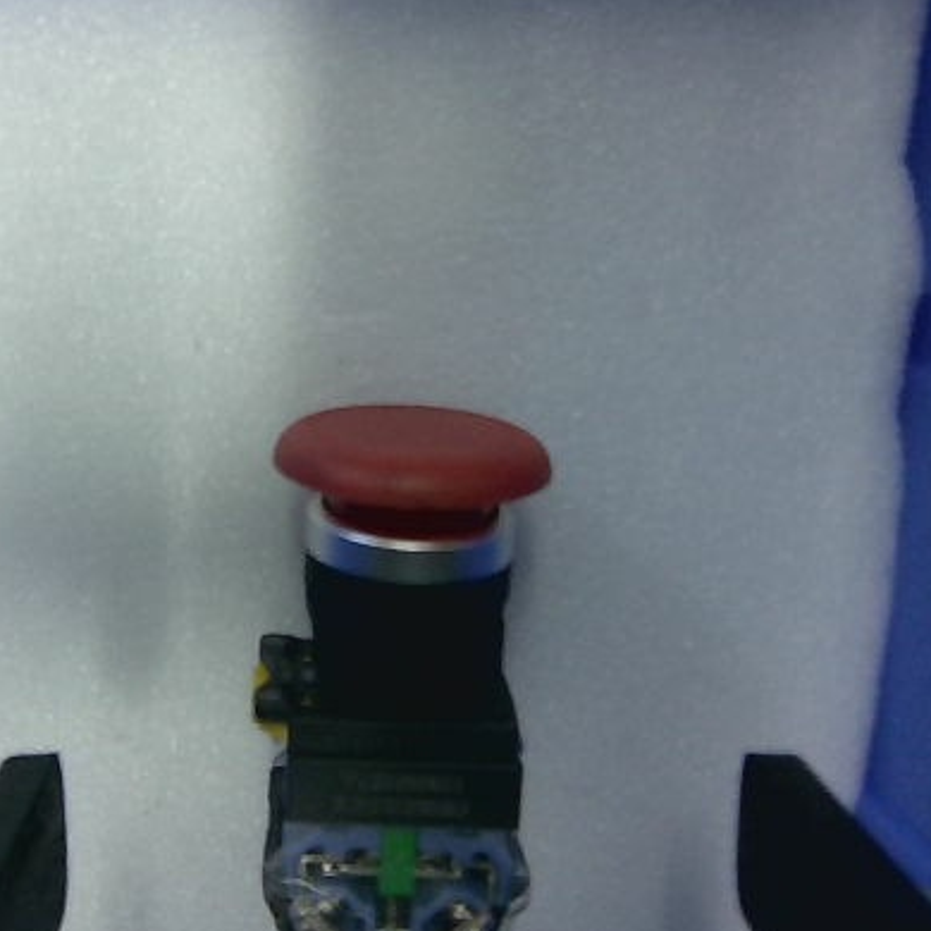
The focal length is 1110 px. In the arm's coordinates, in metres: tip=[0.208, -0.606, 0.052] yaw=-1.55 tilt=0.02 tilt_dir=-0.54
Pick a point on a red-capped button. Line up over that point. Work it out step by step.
Red-capped button: at (407, 471)
Spot straight below the gripper: (412, 776)
Error right in the picture ≈ -0.001 m
Error up in the picture ≈ 0.047 m
Picture right, in the arm's axes = (cos(yaw), sin(yaw)) = (cos(-1.55), sin(-1.55)) = (0.021, -1.000)
Picture up, in the arm's axes = (-sin(yaw), cos(yaw)) = (1.000, 0.021)
Move = error right × picture right + error up × picture up = -0.001 × (0.021, -1.000) + 0.047 × (1.000, 0.021) = (0.047, 0.002) m
New position = tip + move = (0.208, -0.606) + (0.047, 0.002) = (0.255, -0.604) m
Length of the move = √(0.047² + 0.002²) = 0.047 m
Lined up already (within 0.02 m)? 0.047 ≥ 0.02, so no
